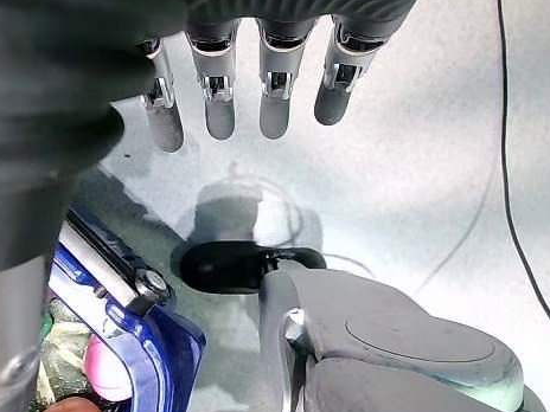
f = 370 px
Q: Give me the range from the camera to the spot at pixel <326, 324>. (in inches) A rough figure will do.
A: Approximately 7 in.
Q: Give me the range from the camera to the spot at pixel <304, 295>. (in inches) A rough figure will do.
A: Approximately 9 in.
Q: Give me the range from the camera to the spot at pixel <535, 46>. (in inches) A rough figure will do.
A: Approximately 23 in.
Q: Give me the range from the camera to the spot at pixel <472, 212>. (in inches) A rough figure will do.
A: Approximately 22 in.
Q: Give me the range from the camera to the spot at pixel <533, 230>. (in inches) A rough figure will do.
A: Approximately 23 in.
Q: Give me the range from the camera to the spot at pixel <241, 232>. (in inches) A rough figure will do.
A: Approximately 21 in.
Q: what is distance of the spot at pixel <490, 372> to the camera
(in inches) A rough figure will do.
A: Its depth is about 6 in.
